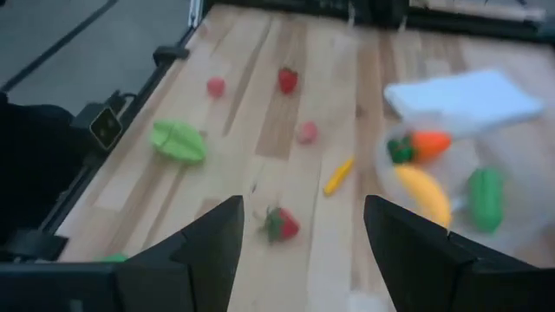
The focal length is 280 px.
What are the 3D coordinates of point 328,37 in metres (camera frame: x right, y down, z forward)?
(0.102, -0.245, 0.565)

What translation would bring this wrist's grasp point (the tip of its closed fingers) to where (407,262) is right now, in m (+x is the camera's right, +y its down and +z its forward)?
(0.025, 0.010, -0.032)

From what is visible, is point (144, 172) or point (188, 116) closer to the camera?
point (144, 172)

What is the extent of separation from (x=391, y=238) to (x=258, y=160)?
0.293 m

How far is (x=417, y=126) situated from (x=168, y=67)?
40.6 cm

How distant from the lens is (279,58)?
512 mm

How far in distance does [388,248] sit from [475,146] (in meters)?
0.405

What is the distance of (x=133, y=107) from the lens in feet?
1.373

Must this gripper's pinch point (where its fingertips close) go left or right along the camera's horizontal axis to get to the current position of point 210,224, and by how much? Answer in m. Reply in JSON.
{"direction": "left", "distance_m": 0.029}

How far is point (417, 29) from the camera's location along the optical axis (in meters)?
0.600

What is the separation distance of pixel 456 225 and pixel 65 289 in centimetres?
37.4

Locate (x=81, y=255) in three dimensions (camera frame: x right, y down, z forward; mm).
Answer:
(-202, 99, 288)

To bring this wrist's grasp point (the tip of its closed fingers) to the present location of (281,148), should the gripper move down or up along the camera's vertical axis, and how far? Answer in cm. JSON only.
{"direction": "up", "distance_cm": 3.3}

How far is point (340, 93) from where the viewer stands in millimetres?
462

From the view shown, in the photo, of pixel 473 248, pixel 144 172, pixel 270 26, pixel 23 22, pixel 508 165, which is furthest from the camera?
pixel 23 22

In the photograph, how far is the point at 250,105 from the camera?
433mm

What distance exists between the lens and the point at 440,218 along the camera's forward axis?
293mm

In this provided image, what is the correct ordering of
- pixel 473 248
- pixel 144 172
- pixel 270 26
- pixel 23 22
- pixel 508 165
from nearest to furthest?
pixel 473 248 < pixel 144 172 < pixel 508 165 < pixel 270 26 < pixel 23 22

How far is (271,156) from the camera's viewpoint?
14.78 inches

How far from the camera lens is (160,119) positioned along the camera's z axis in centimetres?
40.8

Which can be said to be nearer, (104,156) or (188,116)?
(104,156)

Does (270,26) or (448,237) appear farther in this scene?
(270,26)

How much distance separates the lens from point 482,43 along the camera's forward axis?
1.900ft

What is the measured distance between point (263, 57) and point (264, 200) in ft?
0.963

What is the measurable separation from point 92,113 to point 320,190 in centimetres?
29.1

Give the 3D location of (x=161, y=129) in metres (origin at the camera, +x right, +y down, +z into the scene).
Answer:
(-0.142, -0.037, 0.345)

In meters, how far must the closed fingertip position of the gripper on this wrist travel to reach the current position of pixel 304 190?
0.239
